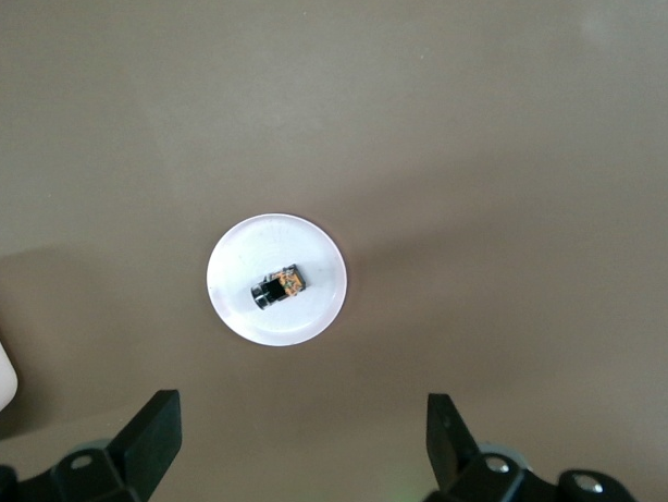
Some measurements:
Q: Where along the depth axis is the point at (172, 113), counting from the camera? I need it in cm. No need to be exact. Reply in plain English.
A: The distance from the camera to the point at (172, 113) is 52 cm.
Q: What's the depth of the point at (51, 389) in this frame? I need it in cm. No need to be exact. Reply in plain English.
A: From where the picture was taken, the point at (51, 389) is about 61 cm away.
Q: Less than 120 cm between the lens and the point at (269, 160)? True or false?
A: True.
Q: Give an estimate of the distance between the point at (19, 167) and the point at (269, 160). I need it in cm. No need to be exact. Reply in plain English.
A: distance from the point at (19, 167) to the point at (269, 160) is roughly 32 cm
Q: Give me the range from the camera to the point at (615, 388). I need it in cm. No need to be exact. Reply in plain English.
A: The point at (615, 388) appears at a camera distance of 63 cm.
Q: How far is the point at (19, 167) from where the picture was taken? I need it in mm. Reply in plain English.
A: The point at (19, 167) has a depth from the camera of 535 mm.
